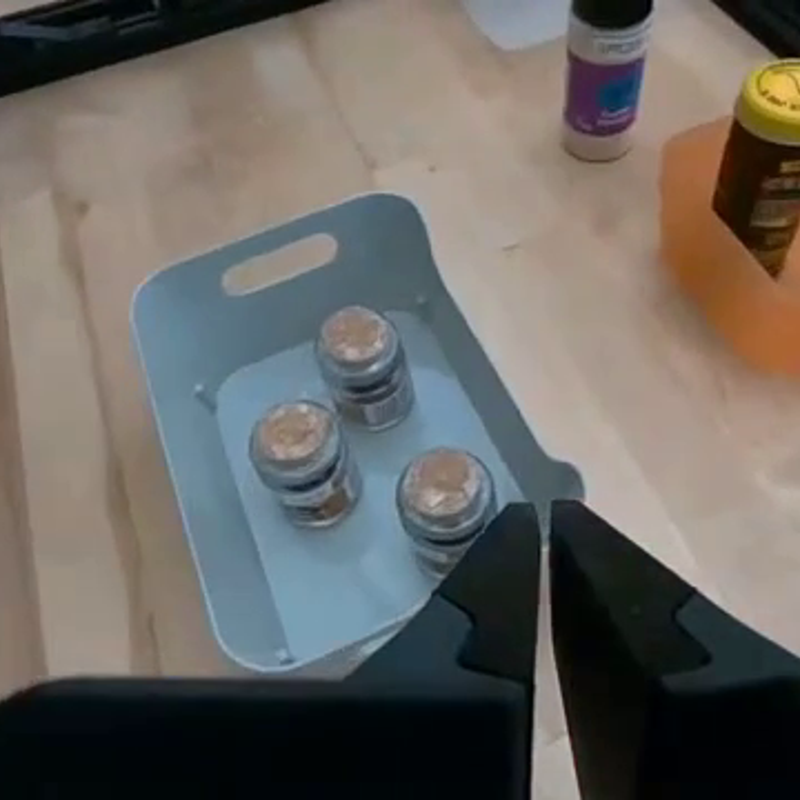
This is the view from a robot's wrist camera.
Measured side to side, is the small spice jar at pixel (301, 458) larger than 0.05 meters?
no
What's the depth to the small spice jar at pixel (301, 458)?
0.293 meters
